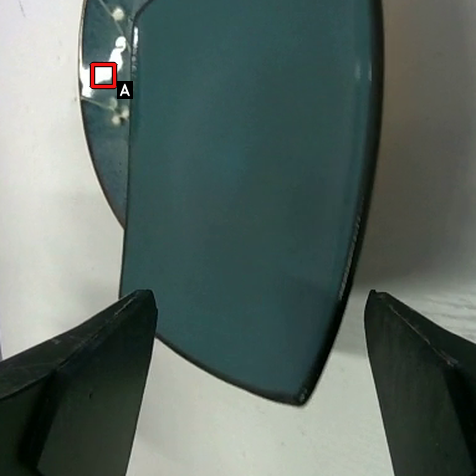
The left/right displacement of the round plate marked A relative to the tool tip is 9.6 centimetres to the left.
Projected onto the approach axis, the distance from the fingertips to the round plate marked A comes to 18.8 centimetres.
